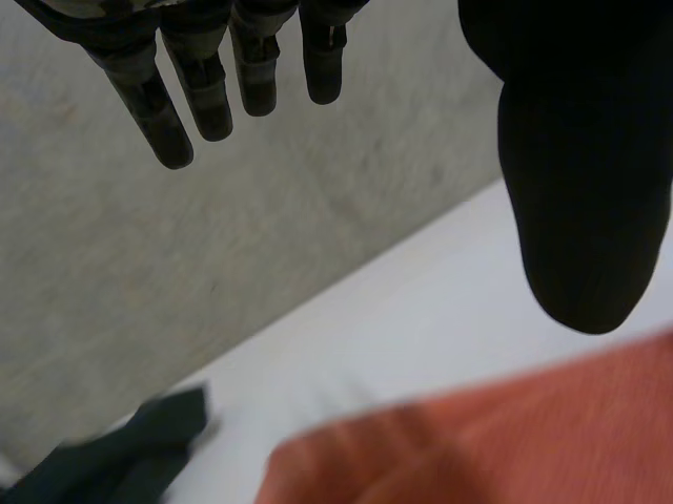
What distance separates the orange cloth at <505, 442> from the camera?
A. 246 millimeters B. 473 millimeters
A. 246 millimeters
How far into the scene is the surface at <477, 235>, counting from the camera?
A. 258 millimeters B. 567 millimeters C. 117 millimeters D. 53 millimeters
B. 567 millimeters
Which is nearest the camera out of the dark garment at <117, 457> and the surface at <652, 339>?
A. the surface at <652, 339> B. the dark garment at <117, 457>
A. the surface at <652, 339>
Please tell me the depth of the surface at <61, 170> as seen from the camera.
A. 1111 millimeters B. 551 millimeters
B. 551 millimeters
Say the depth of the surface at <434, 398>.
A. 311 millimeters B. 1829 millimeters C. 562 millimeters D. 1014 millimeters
A. 311 millimeters
